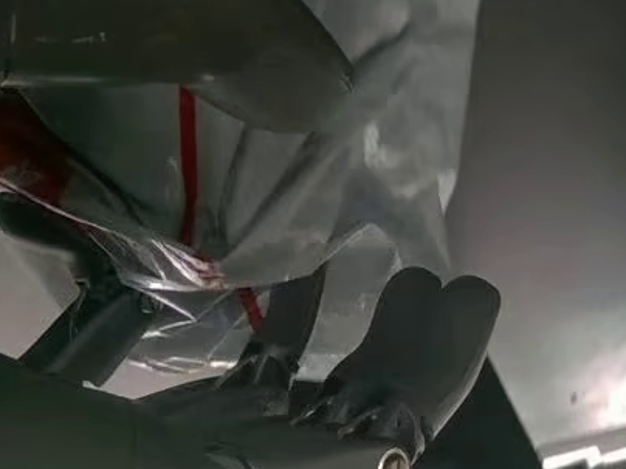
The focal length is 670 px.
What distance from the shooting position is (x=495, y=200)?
0.336m

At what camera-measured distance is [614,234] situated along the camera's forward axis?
15.26 inches

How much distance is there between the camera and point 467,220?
34.3cm

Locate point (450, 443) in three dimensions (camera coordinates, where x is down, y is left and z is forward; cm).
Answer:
(10.7, -7.1, 33.3)

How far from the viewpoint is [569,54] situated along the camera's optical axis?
28.0 cm

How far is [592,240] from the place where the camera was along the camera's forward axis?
38.5 cm

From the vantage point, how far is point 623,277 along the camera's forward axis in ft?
1.412

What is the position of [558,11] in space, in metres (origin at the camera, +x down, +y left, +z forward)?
(-0.088, -0.097, 0.262)

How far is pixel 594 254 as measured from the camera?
39.7 cm

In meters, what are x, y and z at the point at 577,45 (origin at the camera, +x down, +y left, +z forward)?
(-0.079, -0.111, 0.277)

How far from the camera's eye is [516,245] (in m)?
0.370

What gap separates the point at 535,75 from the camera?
0.283m
